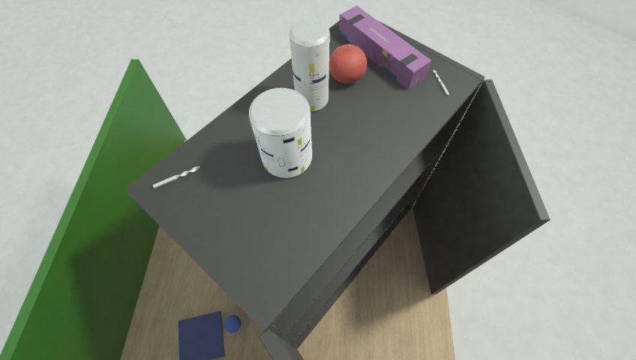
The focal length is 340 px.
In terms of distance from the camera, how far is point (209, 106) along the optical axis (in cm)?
239.3

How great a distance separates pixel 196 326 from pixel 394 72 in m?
0.78

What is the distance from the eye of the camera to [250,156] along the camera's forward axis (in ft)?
1.69

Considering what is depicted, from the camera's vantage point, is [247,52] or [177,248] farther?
[247,52]

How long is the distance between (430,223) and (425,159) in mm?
252

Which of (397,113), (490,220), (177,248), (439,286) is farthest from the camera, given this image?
(177,248)

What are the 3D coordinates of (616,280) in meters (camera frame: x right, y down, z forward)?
(1.555, 0.525, 1.794)

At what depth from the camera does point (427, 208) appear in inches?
35.98

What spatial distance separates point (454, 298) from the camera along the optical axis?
1.76m

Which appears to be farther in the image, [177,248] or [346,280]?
[177,248]

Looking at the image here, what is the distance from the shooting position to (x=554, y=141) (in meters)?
2.22

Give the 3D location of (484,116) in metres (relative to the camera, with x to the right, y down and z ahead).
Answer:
(0.284, -0.108, 0.587)

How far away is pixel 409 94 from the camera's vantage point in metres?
0.57

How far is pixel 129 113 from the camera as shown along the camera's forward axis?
33.69 inches

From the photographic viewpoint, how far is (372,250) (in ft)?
3.20

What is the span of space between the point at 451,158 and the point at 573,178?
184.6 cm

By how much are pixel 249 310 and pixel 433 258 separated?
0.61 m
